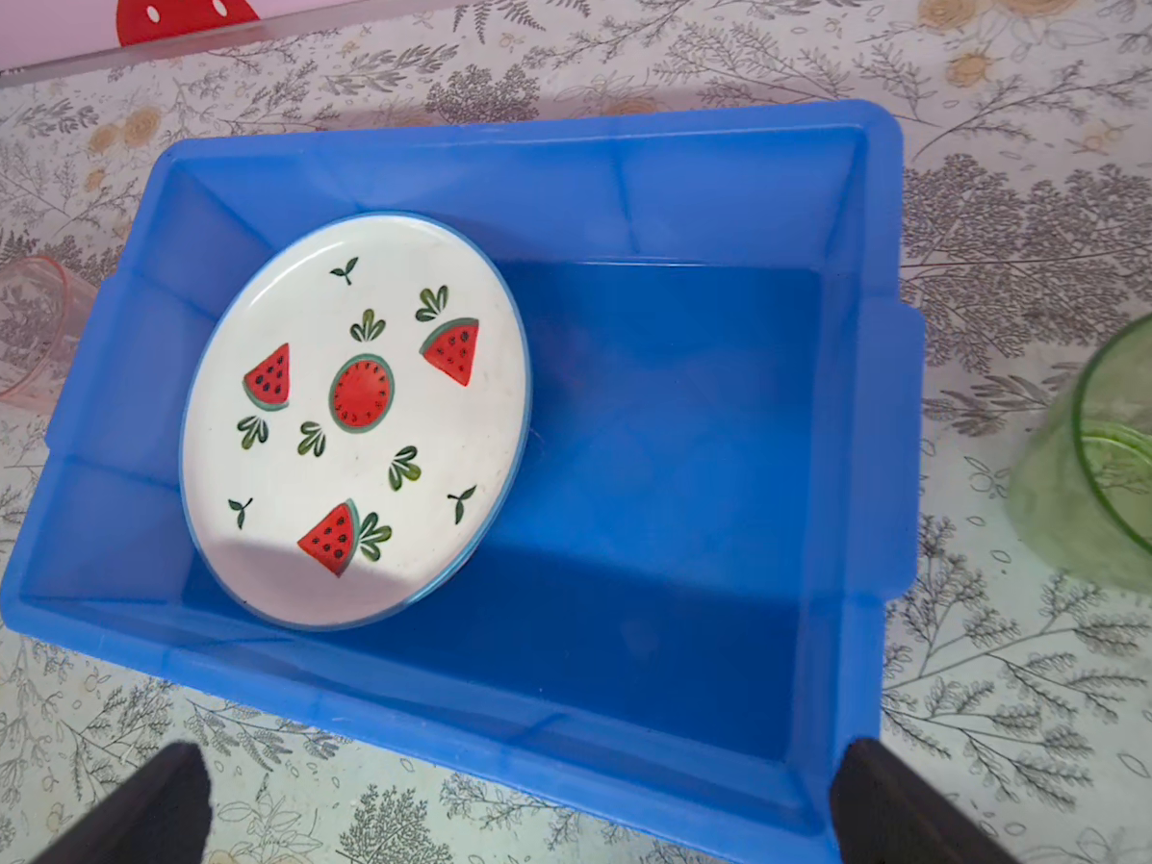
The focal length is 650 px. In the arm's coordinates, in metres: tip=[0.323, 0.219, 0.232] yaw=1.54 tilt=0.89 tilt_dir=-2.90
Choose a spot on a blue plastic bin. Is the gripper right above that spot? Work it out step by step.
Blue plastic bin: at (638, 665)
Where the gripper would land: (665, 718)
Gap right in the image ≈ -0.010 m
Gap up in the image ≈ 0.021 m
Image right, in the arm's axes = (cos(yaw), sin(yaw)) = (cos(1.54), sin(1.54)) = (0.031, 1.000)
Image up, in the arm's axes = (-sin(yaw), cos(yaw)) = (-1.000, 0.031)
Move = gap right · image right + gap up · image up = -0.010 · (0.031, 1.000) + 0.021 · (-1.000, 0.031) = (-0.021, -0.009) m
New position = tip + move = (0.323, 0.219) + (-0.021, -0.009) = (0.302, 0.210) m
Length of the move = √((-0.021)² + (-0.009)²) = 0.023 m
Lined up (within 0.02 m)? 0.023 ≥ 0.02, so no
